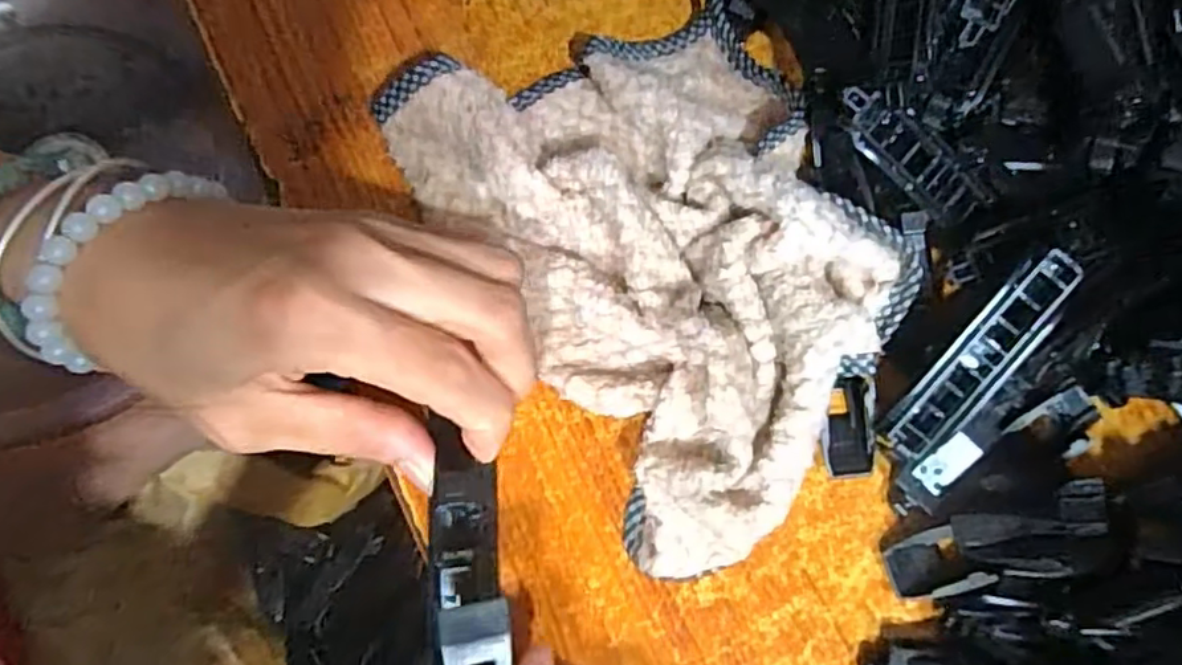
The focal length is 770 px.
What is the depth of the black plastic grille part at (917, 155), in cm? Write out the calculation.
Edges: (843, 92), (972, 213)
Actual size ≈ 5.7 cm
Size in the image = √((972 - 843)² + (213 - 92)²) = 177 px
Depth = focal length × actual size / size in the image = 770 × 5.7 / 177 = 24.8 cm
